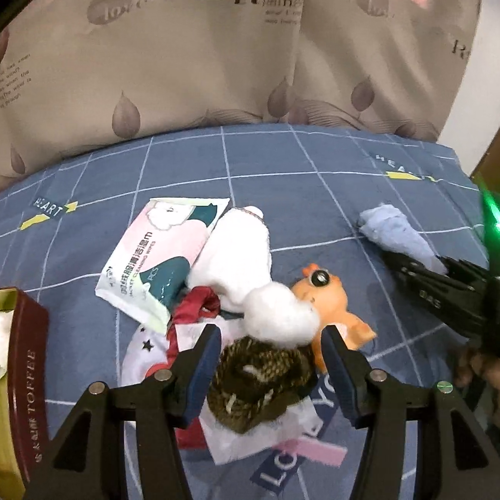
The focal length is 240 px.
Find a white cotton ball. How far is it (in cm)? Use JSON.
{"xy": [278, 315], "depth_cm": 12.7}
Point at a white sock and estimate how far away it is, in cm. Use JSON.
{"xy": [236, 250], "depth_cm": 17.9}
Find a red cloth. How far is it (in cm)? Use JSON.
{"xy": [197, 308], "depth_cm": 15.7}
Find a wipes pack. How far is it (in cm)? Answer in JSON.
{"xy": [151, 254], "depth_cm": 16.8}
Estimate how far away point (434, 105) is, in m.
0.36
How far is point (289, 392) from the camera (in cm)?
12.7
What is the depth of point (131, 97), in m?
0.26
